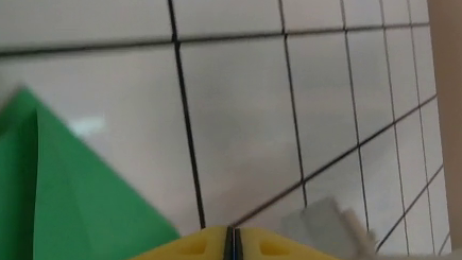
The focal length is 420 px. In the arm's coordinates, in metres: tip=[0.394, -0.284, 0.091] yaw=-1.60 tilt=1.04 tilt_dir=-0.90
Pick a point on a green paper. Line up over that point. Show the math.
Green paper: at (29, 213)
Spot straight below the gripper: (43, 211)
Error right in the image ≈ -0.005 m
Error up in the image ≈ -0.001 m
Image right, in the arm's axes = (cos(yaw), sin(yaw)) = (cos(-1.60), sin(-1.60)) = (-0.029, -1.000)
Image up, in the arm's axes = (-sin(yaw), cos(yaw)) = (1.000, -0.029)
Move = error right × image right + error up × image up = -0.005 × (-0.029, -1.000) + (-0.001) × (1.000, -0.029) = (-0.001, 0.005) m
New position = tip + move = (0.394, -0.284) + (-0.001, 0.005) = (0.393, -0.279) m
Length of the move = √((-0.001)² + 0.005²) = 0.005 m
Lined up to begin with (within 0.02 m)? 0.005 < 0.02, so yes
